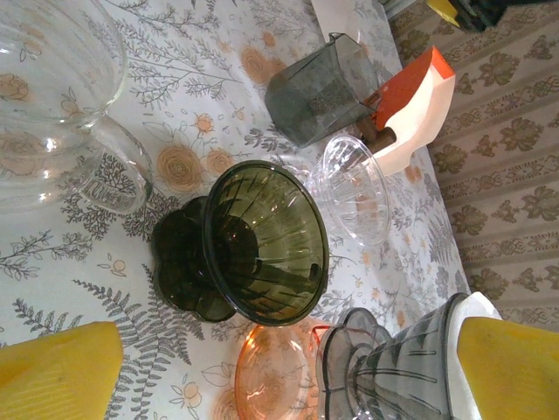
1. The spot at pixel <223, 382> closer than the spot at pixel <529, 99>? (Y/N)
Y
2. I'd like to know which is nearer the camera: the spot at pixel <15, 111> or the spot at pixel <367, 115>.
the spot at pixel <15, 111>
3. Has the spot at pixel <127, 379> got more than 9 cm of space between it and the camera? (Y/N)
Y
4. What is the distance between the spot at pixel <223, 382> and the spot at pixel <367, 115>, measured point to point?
approximately 29.2 cm
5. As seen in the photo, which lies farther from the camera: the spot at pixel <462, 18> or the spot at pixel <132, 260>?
the spot at pixel <462, 18>
